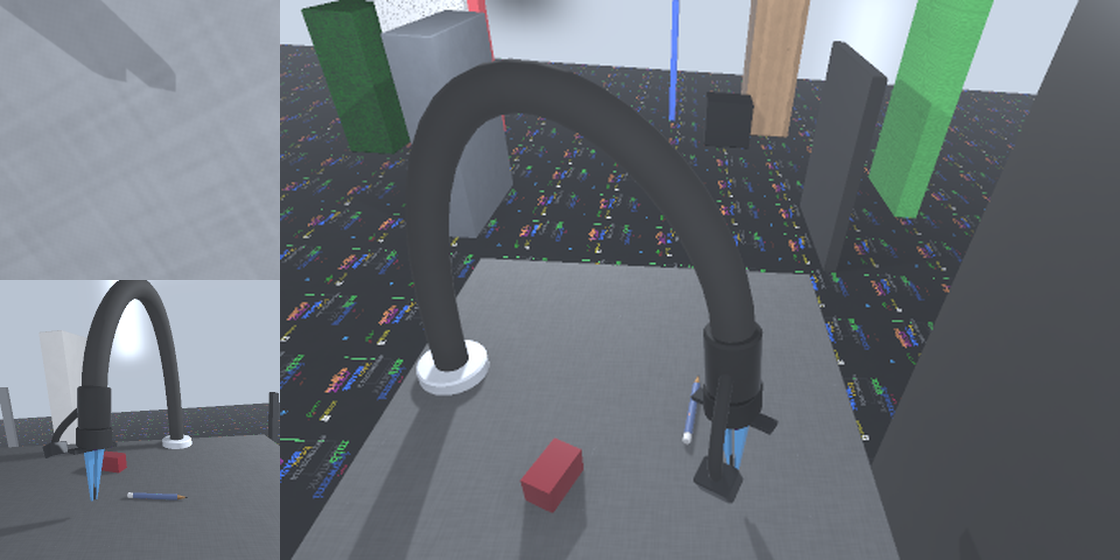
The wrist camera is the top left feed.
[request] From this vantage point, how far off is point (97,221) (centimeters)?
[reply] From where the picture was taken, point (97,221) is about 12.6 centimeters away.
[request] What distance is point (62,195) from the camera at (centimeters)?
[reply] Measured from the camera, point (62,195) is 12.5 centimeters away.
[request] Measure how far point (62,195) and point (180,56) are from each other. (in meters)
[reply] Taking depth into account, point (62,195) and point (180,56) are 0.041 meters apart.
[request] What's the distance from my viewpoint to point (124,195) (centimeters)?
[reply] Seen from the camera, point (124,195) lies at a depth of 12.2 centimeters.
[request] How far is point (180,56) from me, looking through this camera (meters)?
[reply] Point (180,56) has a depth from the camera of 0.106 meters.
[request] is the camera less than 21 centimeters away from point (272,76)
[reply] Yep
